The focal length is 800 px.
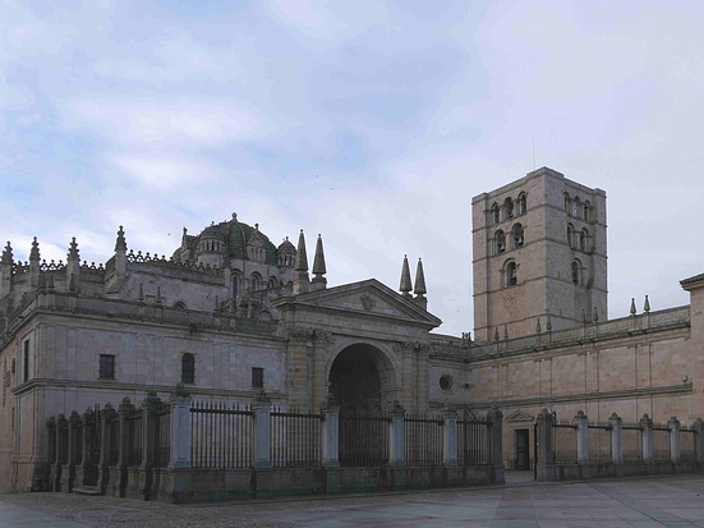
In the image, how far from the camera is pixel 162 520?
51.6ft

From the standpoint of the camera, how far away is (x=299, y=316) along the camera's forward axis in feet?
139

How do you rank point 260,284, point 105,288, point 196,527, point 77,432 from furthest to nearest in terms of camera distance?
1. point 260,284
2. point 105,288
3. point 77,432
4. point 196,527

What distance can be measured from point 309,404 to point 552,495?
824 inches

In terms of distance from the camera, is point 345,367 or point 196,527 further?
point 345,367

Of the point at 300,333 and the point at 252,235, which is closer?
the point at 300,333

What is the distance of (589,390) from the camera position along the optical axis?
140 ft

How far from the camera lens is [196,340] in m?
38.4

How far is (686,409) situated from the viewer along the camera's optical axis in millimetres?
37400

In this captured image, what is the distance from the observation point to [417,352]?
46.7m

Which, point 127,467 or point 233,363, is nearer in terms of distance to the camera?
point 127,467

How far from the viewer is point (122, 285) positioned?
46.6 meters

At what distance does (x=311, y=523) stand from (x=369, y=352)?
30.9 metres

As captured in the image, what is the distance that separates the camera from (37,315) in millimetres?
33583

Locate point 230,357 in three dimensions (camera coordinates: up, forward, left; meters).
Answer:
(-4.65, 39.77, 6.05)

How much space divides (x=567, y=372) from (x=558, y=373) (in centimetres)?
65

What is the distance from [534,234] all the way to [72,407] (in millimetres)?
40866

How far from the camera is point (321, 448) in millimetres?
24345

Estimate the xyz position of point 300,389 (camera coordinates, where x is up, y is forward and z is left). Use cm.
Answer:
(-658, 4195, 269)

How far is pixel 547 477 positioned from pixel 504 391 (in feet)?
60.9

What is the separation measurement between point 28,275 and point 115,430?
25.2 m

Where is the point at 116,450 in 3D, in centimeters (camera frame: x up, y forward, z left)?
(-594, 2538, 748)

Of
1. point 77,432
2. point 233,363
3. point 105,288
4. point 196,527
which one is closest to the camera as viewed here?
point 196,527
